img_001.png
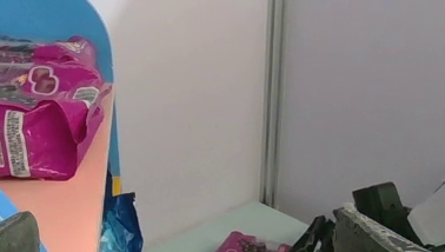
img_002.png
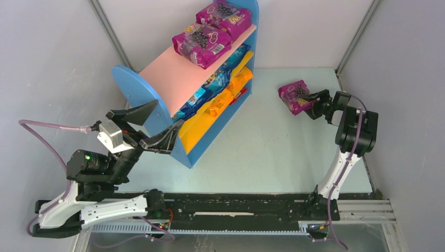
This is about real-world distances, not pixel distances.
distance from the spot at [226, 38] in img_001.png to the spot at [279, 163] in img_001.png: 33.6 cm
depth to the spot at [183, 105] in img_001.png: 99.1 cm
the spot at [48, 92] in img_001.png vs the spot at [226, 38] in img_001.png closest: The spot at [48, 92] in img_001.png
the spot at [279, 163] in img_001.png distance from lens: 119.8 cm
